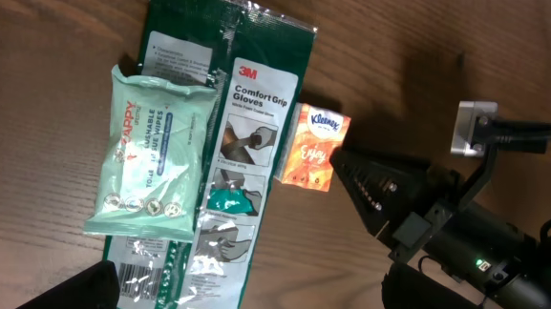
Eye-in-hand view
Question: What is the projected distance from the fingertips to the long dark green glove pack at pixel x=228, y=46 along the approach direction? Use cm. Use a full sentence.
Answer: The approach-axis offset between the TCP and the long dark green glove pack at pixel x=228, y=46 is 19.9 cm.

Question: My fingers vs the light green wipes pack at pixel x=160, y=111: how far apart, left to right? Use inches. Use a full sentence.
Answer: I need to move sideways to line up with the light green wipes pack at pixel x=160, y=111, and the move is 2.5 in left.

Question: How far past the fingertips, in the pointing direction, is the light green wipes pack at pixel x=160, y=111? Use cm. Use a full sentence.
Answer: Counting only the direction the gripper points, the light green wipes pack at pixel x=160, y=111 is ahead of the jaw tips by 15.1 cm.

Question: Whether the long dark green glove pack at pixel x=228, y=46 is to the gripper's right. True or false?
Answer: False

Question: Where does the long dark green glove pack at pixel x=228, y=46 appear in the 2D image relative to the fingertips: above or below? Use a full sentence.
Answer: The long dark green glove pack at pixel x=228, y=46 appears above the fingertips in the 2D image.

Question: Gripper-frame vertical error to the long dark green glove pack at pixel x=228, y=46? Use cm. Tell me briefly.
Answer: Move 5.2 cm up.

